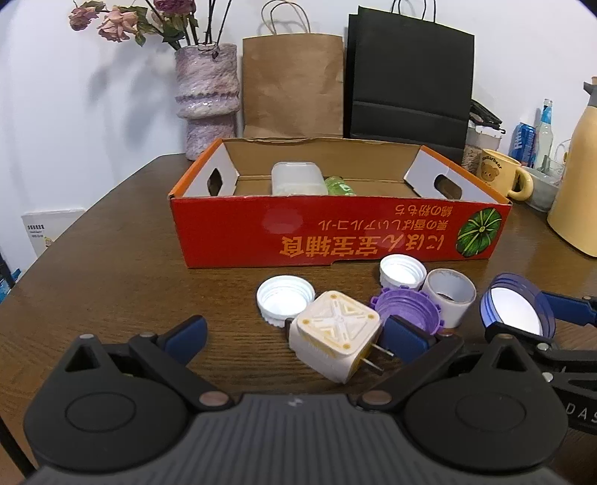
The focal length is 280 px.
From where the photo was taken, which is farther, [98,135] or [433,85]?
[98,135]

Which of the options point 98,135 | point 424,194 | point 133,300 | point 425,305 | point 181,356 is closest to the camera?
point 181,356

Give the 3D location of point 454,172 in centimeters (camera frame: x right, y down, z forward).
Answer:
(21.7, -10.5, 32.8)

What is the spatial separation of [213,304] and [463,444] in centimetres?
19.8

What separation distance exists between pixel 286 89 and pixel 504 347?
0.556 meters

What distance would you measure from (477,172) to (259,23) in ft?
1.946

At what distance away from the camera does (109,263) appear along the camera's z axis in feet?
0.804

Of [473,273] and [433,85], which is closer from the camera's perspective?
[473,273]

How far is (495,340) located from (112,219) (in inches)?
16.42

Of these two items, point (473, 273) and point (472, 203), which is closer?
point (472, 203)

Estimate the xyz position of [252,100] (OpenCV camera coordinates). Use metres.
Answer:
(-0.092, -0.310, 0.520)

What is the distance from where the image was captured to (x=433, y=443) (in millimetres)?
40

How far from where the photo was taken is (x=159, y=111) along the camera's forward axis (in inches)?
22.32

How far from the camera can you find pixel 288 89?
491 millimetres

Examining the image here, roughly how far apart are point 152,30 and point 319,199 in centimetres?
49.3

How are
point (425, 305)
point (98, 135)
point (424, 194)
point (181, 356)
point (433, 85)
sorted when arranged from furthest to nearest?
point (98, 135)
point (433, 85)
point (424, 194)
point (425, 305)
point (181, 356)

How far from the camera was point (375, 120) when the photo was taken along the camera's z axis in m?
0.478

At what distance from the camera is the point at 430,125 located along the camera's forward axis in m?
0.472

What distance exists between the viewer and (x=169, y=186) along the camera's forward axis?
421 millimetres

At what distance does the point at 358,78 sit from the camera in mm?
435

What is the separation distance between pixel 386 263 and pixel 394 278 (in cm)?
2.0

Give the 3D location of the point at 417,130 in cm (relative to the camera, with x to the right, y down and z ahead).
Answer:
(24.2, -23.7, 48.1)

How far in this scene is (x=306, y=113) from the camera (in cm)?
50.9
